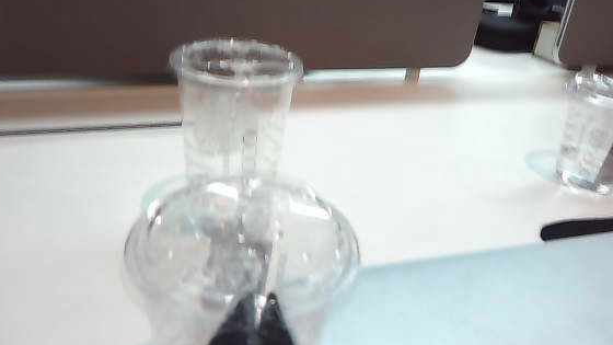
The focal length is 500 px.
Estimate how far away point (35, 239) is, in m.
0.38
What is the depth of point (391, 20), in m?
0.75
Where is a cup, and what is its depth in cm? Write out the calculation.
Location: (608, 110)
Opposite edges: (596, 191), (610, 78)
Size in the image = sqrt((610 - 596)^2 + (191 - 78)^2) = 114 px
True size ≈ 11.9 cm
Depth = focal length * true size / size in the image = 500 * 11.9 / 114 = 52.2 cm
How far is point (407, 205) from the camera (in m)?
0.47
